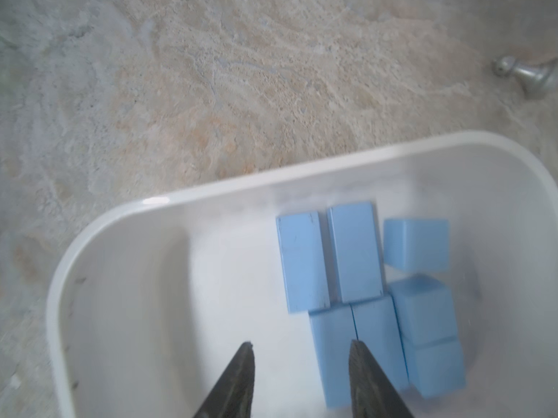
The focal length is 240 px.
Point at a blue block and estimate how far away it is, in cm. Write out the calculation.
Pixel: (298, 226)
Edges: (282, 265), (324, 259)
Size in the image = sqrt((324 - 282)^2 + (265 - 259)^2) = 42 px
Real size: about 2.7 cm
Distance = focal length * real size / size in the image = 240 * 2.7 / 42 = 15.4 cm
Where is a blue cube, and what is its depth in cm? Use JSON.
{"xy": [417, 239], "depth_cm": 15.1}
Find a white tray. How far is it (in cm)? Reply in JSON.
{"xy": [168, 284], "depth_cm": 17.2}
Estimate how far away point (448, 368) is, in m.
0.156
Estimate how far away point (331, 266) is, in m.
0.165
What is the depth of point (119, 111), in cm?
17.1
